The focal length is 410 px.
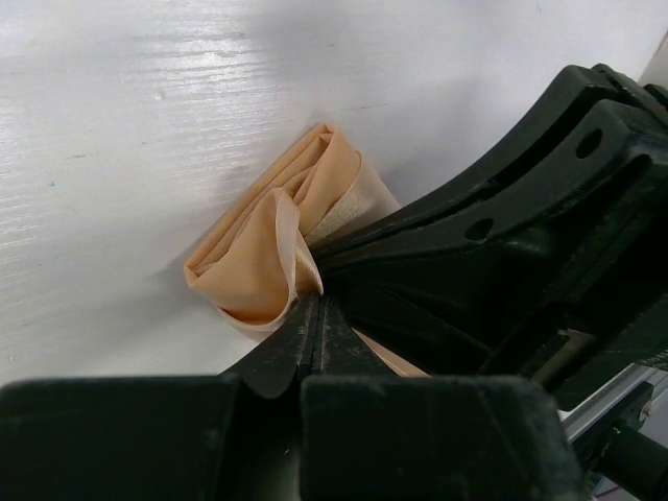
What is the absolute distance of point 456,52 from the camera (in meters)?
0.188

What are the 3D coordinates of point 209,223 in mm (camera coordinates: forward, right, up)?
(150, -47, 12)

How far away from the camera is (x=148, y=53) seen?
0.124 meters

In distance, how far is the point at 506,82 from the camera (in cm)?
21.2

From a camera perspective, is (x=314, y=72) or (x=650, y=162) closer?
(x=650, y=162)

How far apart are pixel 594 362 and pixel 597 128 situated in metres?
0.062

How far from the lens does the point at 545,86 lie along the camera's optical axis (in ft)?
0.753

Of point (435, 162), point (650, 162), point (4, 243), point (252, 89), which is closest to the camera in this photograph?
point (650, 162)

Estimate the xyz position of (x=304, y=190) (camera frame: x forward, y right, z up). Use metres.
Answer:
(0.148, -0.012, 0.024)

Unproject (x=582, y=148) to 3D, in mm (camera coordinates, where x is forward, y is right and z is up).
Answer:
(97, 59, 26)

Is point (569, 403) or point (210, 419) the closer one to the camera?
point (210, 419)

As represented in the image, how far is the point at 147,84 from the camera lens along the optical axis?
0.414ft

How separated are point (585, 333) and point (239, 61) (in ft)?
0.448

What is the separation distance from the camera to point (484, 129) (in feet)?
0.702

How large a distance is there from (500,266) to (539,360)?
2.9 centimetres

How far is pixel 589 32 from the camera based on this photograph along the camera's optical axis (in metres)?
0.236

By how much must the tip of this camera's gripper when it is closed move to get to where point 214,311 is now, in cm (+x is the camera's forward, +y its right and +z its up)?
(1.2, -4.3, -0.6)

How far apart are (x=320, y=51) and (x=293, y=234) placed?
0.072 m

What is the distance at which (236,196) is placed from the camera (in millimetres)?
153

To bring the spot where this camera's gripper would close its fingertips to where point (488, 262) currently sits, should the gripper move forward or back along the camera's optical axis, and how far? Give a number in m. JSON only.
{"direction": "back", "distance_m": 0.029}

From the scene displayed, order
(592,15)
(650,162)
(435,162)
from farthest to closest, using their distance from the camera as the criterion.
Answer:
(592,15) > (435,162) > (650,162)

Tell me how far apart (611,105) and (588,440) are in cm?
44.9

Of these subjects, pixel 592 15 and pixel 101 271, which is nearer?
pixel 101 271

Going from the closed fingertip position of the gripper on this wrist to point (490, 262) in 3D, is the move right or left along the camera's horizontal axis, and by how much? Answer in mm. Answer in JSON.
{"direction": "right", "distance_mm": 51}

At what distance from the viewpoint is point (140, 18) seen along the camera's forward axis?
120 millimetres

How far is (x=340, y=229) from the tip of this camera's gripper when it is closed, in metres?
0.029

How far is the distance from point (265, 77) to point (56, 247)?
8.9cm
